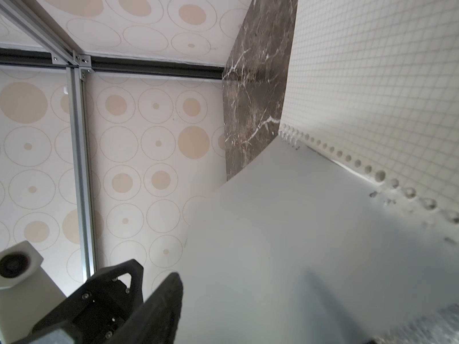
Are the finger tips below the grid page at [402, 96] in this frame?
yes
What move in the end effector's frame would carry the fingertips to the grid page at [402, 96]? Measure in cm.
9.2 cm right / 7.4 cm up / 5.5 cm forward
